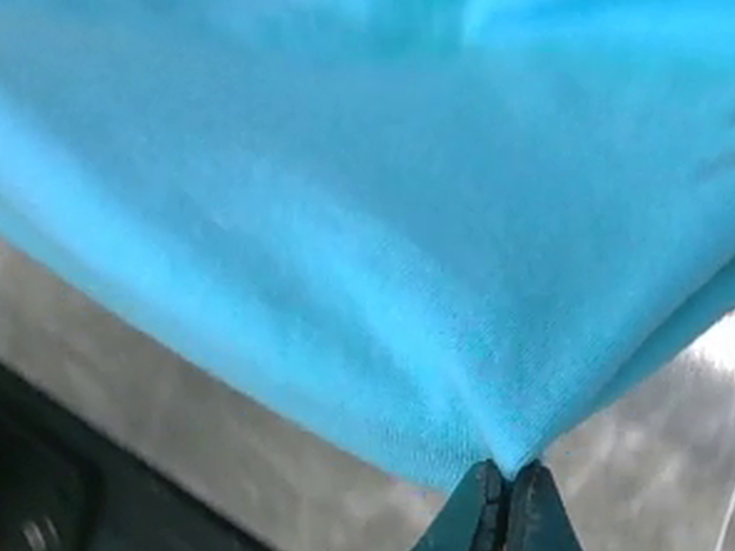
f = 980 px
> Work out how far the point at (148, 467) is from the camera's viewpoint. Use millimetres.
418 millimeters.
> Could you figure out which of the point at (626, 469) and the point at (654, 315) is farther away?
The point at (626, 469).
> So how far away from us is the point at (3, 459) in this picture? Use millimetres.
459 millimeters.
> Not the pixel distance, the real one: how far is the point at (3, 459) from the point at (626, 469)? Use millimetres.
295 millimeters.
> From where the camera is, is the point at (529, 395) the more distant one compared to the point at (726, 467)?
No.
> If I'm looking through this camera, how far away is the point at (571, 36)? Use millimetres.
261 millimeters.
> Next, the distance between the point at (529, 395) and the point at (148, 467). Use millimetres.
304 millimeters.
